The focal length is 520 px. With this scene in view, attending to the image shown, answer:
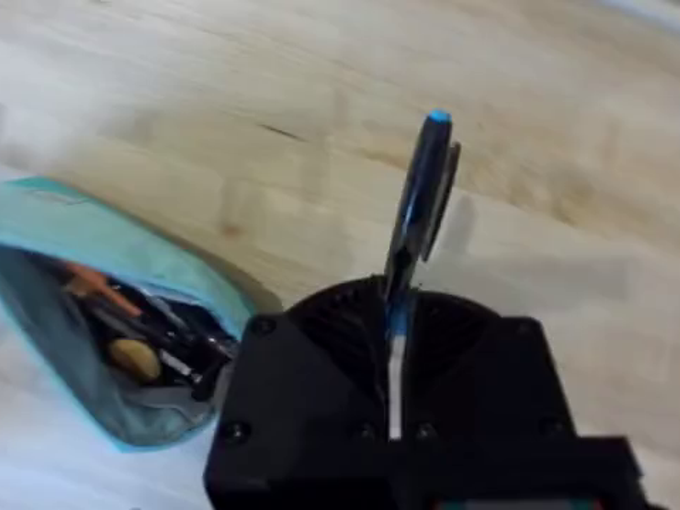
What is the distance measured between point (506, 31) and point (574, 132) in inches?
3.69

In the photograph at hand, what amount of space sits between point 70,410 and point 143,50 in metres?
0.275

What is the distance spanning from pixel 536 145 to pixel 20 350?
415mm

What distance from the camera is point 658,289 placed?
14.53 inches

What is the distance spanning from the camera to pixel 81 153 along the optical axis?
411 millimetres

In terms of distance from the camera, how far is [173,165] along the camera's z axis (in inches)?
15.94

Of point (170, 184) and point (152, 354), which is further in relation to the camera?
point (170, 184)

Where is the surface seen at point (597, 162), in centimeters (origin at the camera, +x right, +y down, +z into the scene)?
(19.5, -7.1, 37.7)

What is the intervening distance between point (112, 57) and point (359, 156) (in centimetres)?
20.3

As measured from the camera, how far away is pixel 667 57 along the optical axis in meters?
0.374

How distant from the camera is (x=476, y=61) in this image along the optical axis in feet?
1.272

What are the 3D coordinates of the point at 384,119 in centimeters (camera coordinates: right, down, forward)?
(3.4, -10.3, 39.2)

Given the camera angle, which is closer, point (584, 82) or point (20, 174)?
point (584, 82)

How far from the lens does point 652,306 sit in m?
0.369

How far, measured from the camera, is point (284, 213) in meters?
0.396

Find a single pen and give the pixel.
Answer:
(422, 186)

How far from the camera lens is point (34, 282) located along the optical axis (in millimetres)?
358

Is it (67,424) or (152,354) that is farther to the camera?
(67,424)
